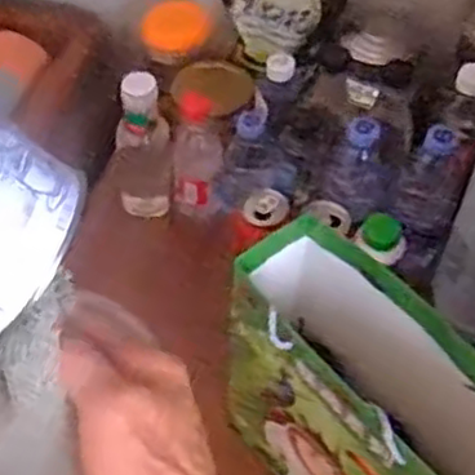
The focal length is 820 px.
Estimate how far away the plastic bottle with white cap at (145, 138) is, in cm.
99.2
